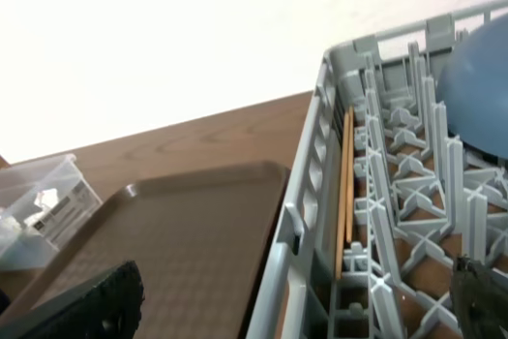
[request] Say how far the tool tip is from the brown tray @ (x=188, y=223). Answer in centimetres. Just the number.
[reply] 32.3
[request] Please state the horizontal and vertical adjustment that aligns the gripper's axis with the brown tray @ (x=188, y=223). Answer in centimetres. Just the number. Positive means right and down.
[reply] [-12.8, 14.8]
